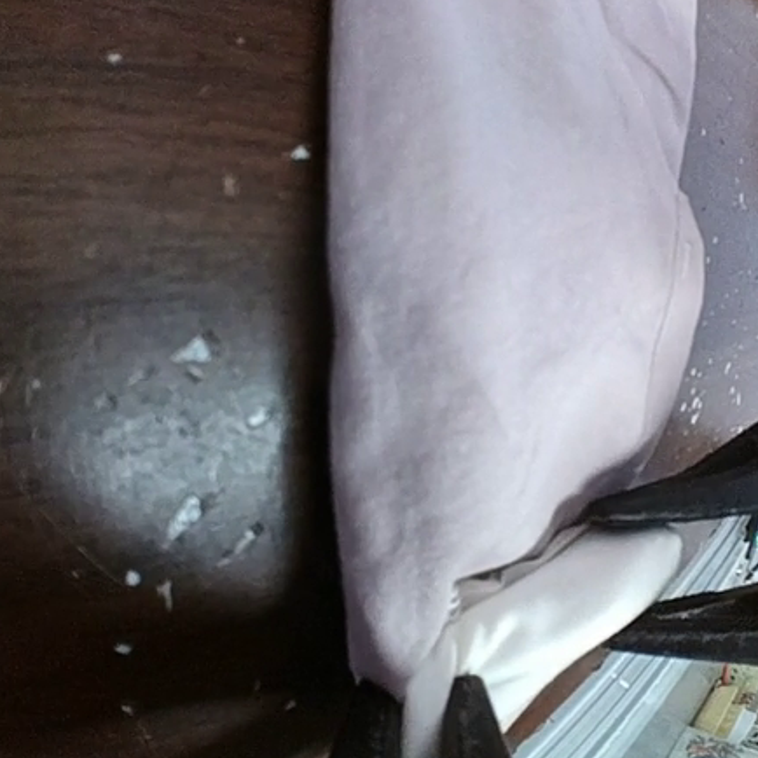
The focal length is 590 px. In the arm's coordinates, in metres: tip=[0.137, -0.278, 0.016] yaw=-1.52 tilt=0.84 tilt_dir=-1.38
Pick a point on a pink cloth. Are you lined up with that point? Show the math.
Pink cloth: pixel (517, 247)
Where the gripper would land if lowered straight down: (378, 670)
Offset right in the picture ≈ 0.026 m
Offset up in the picture ≈ 0.073 m
Picture right, in the arm's axes = (cos(yaw), sin(yaw)) = (cos(-1.52), sin(-1.52)) = (0.051, -0.999)
Picture up, in the arm's axes = (-sin(yaw), cos(yaw)) = (0.999, 0.051)
Move = offset right * picture right + offset up * picture up = 0.026 * (0.051, -0.999) + 0.073 * (0.999, 0.051) = (0.074, -0.022) m
Target = tip + move = (0.137, -0.278) + (0.074, -0.022) = (0.211, -0.300) m
Distance to move = sqrt(0.074^2 + (-0.022)^2) = 0.077 m
Lined up (within 0.02 m)? 0.077 >= 0.02, so no
